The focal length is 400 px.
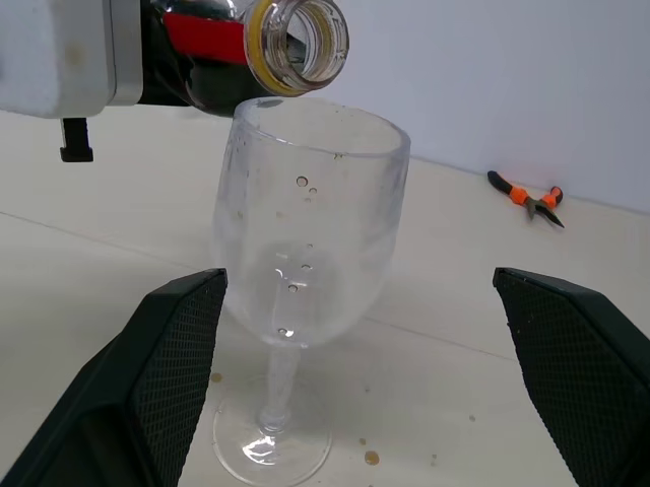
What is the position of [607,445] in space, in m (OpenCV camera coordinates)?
(0.047, 0.033, 0.063)

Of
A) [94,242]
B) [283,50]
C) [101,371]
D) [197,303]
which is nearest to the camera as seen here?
[101,371]

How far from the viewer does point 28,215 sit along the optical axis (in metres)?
0.358

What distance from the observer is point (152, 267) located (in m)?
0.328

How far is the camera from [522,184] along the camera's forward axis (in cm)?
64.4

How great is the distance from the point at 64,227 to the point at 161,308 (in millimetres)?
342

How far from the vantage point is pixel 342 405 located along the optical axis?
24.9cm

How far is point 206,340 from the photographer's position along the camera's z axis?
88 mm

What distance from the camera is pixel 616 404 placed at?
6.1 cm

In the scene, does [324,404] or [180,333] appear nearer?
[180,333]

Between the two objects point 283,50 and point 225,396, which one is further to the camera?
point 225,396

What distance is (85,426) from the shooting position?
0.177 feet

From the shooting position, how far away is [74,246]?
13.19 inches

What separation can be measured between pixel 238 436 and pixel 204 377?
161 mm

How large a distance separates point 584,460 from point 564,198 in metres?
0.656

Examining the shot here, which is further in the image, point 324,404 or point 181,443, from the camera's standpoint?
point 324,404

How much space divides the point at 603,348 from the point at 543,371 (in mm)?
19

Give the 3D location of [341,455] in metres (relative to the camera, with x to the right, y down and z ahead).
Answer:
(0.015, 0.121, 0.224)

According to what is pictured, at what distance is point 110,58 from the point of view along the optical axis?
0.112 meters

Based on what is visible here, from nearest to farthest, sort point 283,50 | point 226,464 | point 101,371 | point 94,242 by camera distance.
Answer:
point 101,371
point 283,50
point 226,464
point 94,242

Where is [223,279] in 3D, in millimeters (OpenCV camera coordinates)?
(-23, 10, 102)

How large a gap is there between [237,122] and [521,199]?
53.4 cm

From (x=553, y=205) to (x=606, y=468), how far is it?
0.578 m
